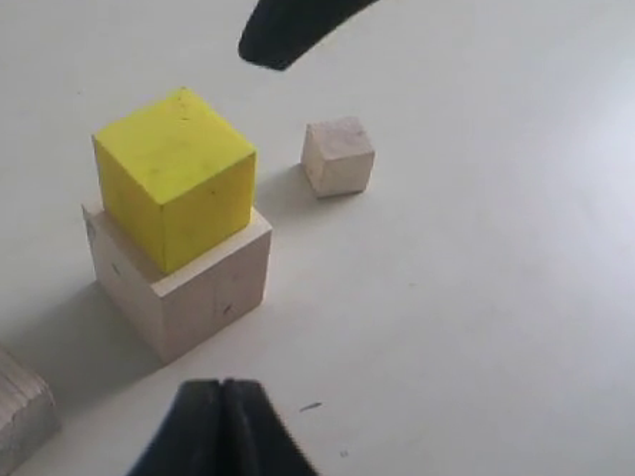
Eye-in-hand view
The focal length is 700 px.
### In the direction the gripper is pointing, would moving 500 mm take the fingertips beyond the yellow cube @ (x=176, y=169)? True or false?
True

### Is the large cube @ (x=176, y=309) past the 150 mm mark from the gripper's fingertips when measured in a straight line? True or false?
True

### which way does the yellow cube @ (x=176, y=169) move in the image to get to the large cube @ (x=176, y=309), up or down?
Down

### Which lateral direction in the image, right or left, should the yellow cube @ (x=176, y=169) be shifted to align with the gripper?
Right

